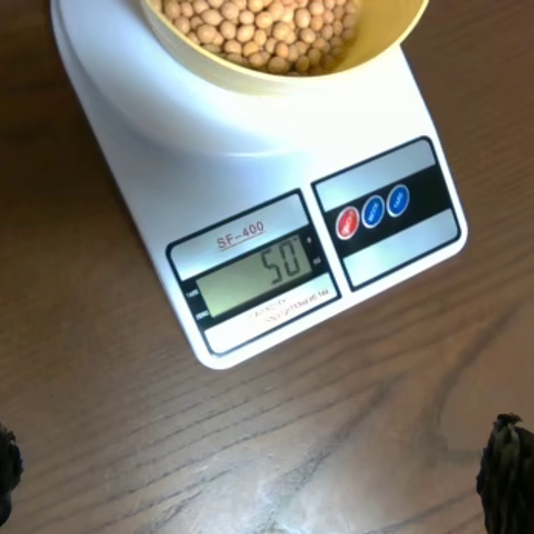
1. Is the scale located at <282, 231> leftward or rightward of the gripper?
right
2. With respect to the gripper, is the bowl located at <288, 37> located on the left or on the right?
right
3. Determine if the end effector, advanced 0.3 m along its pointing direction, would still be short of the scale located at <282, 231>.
no
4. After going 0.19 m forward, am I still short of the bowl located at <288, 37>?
no
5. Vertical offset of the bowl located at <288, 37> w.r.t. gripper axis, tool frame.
0.071 m up
